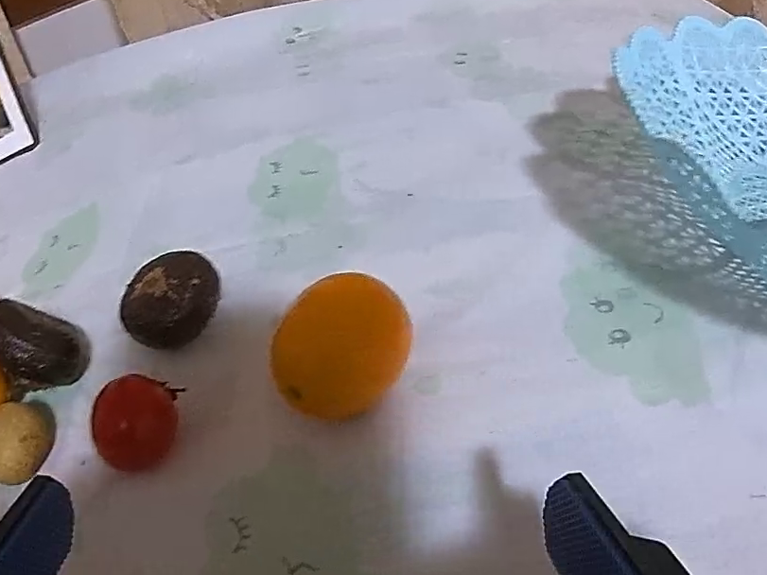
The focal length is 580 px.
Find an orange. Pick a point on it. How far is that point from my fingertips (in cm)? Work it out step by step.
Where the fingertips would meet: pixel (307, 478), depth ~ 12.9 cm
Orange: pixel (343, 340), depth ~ 15.4 cm
Forward = object depth - fingertip depth = 15.4 - 12.9 = 2.5 cm
Right of the fingertips ~ 1.0 cm
Down from the fingertips ~ -3.0 cm
Straight-line distance = sqrt(forward**2 + right**2 + down**2) = sqrt(2.5**2 + 1.0**2 + (-3.0)**2) = 4.0 cm
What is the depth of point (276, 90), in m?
0.359
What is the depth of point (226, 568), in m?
0.143
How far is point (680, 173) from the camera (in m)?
0.145
